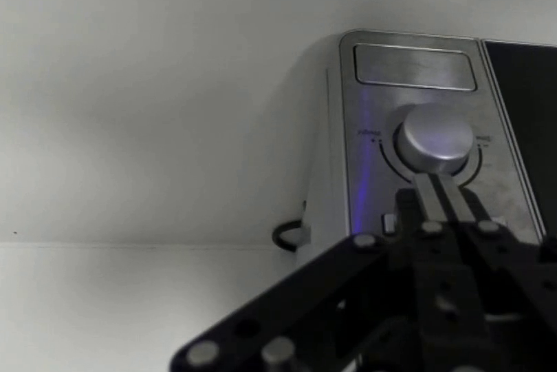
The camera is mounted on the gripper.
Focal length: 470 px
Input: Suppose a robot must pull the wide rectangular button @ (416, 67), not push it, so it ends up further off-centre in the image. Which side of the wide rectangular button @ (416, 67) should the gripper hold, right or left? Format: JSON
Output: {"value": "right"}
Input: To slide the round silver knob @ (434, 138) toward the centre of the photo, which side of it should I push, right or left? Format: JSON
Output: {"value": "right"}
